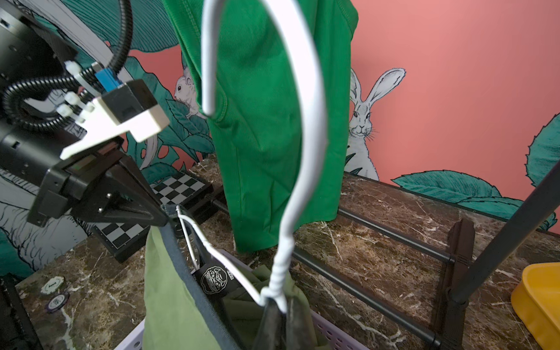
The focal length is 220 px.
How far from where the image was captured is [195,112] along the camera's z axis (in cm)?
80.3

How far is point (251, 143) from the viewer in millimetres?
324

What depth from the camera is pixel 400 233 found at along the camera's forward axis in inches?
18.28

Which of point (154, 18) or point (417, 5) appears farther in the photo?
point (154, 18)

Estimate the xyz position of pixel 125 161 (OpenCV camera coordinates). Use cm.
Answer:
(-17.3, -1.4, 24.5)

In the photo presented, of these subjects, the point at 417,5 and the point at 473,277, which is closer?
the point at 473,277

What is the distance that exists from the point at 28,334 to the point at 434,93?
0.945 meters

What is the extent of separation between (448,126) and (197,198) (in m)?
0.669

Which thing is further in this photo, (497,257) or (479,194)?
(479,194)

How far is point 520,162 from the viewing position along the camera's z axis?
47.4 centimetres

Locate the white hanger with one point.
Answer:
(317,121)

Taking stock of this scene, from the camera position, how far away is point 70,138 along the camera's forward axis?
0.220m

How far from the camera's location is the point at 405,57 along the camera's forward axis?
0.508 metres

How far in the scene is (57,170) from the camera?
183mm

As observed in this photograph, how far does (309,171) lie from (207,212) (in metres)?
0.570

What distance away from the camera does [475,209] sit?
56.5cm

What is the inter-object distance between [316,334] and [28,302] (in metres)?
0.594

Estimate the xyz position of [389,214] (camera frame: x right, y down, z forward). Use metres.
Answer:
(0.274, 0.095, 0.546)
